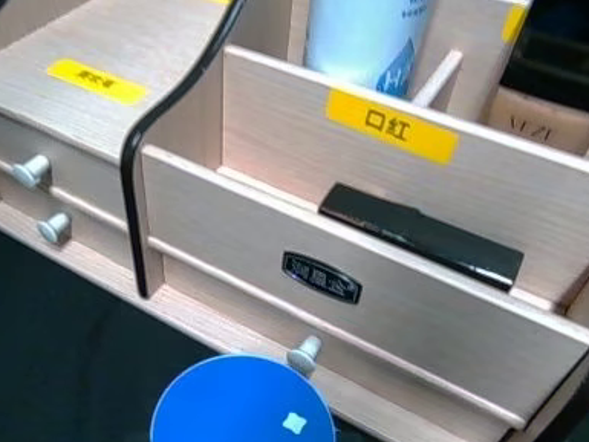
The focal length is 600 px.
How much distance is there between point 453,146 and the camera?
0.223 metres

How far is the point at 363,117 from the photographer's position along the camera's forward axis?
0.765 ft

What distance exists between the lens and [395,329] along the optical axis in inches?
8.27

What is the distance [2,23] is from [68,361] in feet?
0.521

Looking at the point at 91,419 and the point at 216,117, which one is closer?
the point at 91,419

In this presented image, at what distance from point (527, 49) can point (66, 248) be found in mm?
216

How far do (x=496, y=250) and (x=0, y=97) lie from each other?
210 millimetres

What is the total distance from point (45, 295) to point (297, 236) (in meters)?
0.140

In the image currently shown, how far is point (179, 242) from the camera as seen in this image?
241 mm

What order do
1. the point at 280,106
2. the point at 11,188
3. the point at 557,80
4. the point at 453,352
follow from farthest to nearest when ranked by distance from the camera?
the point at 11,188, the point at 280,106, the point at 557,80, the point at 453,352

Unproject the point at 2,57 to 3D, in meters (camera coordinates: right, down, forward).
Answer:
(-0.135, -0.076, 0.269)

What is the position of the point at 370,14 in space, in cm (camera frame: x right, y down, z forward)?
(2.6, -7.1, 21.8)

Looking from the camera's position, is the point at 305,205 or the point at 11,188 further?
the point at 11,188

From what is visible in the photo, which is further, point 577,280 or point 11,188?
point 11,188

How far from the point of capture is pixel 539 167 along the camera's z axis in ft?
0.698

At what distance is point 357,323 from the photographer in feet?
0.715

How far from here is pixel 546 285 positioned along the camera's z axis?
0.239 meters

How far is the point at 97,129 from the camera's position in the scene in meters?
0.237

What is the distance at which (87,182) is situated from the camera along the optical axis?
24.8cm

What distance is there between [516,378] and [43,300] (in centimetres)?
20.2

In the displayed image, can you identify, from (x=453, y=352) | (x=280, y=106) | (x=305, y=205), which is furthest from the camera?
(x=305, y=205)

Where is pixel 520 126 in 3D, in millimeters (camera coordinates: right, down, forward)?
(83, -35, 240)
